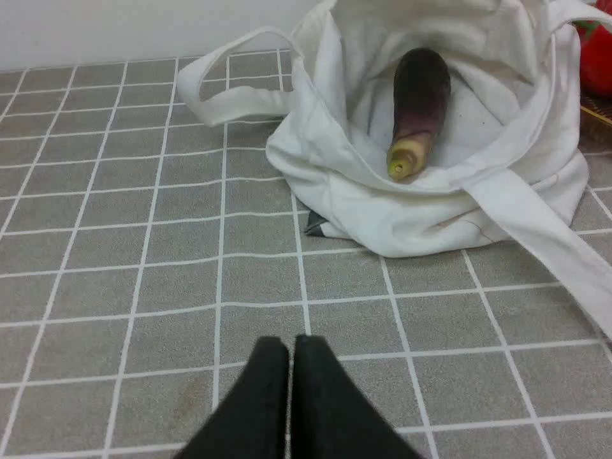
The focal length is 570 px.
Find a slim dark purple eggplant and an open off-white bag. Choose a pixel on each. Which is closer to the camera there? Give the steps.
Slim dark purple eggplant: pixel (419, 108), depth ≈ 37.9 cm
Open off-white bag: pixel (428, 217), depth ≈ 31.1 cm
Depths: 31.1 < 37.9
Closer to the camera: open off-white bag
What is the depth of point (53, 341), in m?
0.29
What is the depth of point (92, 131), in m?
0.44
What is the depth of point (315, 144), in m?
0.32
